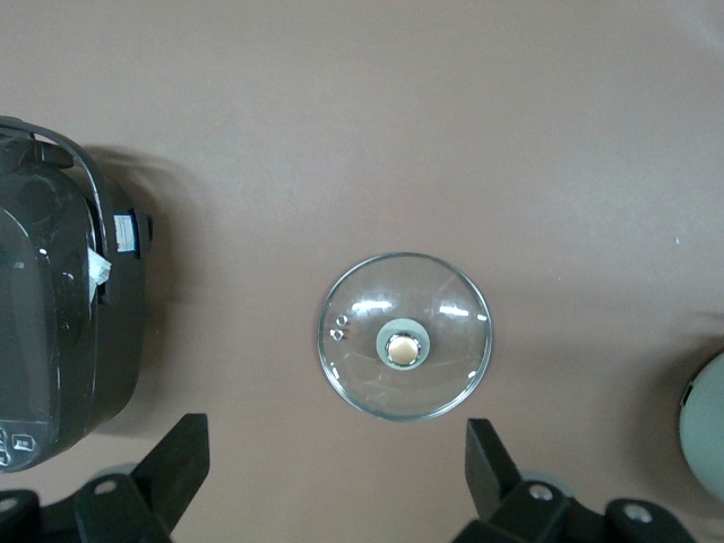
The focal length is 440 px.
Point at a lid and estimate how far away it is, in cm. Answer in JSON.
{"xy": [405, 338], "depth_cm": 55.5}
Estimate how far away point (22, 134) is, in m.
0.477
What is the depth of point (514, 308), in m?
0.601
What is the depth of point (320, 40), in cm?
57.5
